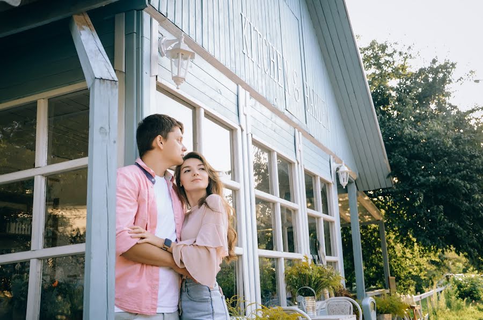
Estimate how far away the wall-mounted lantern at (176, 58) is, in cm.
331.6
